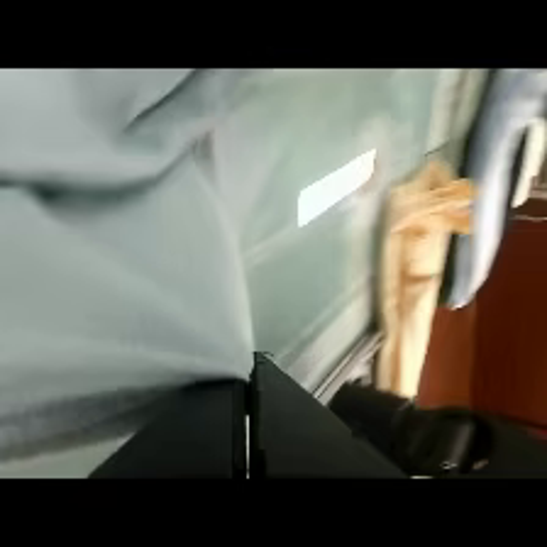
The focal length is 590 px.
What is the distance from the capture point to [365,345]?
704 millimetres

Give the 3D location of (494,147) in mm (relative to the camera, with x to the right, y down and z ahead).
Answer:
(349, -197, 854)

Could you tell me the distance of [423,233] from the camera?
2.333 feet

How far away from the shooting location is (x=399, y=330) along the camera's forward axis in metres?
0.737

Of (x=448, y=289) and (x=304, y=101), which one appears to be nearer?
(x=304, y=101)

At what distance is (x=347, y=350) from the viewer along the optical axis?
675mm

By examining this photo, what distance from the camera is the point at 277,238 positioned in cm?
48.4

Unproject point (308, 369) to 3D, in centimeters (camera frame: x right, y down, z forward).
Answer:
(5.4, 8.8, 59.2)

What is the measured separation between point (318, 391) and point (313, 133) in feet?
0.893

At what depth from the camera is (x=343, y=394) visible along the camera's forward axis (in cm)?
63.5

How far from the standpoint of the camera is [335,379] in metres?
0.645

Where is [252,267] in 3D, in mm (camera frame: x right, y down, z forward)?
(-2, -12, 459)

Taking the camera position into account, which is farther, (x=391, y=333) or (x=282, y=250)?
(x=391, y=333)

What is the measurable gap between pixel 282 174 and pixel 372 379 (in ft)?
1.231

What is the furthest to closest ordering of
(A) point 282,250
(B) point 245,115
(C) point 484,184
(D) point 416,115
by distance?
(C) point 484,184 > (D) point 416,115 > (A) point 282,250 > (B) point 245,115

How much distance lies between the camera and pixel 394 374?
761mm

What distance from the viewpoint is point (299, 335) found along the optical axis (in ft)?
1.834

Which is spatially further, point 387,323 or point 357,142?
point 387,323

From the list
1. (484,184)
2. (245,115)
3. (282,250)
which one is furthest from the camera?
(484,184)

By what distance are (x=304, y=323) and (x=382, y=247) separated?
0.183 meters

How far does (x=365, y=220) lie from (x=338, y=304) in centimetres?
9.6

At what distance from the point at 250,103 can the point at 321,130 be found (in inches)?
4.57

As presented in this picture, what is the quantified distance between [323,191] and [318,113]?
7.5 cm
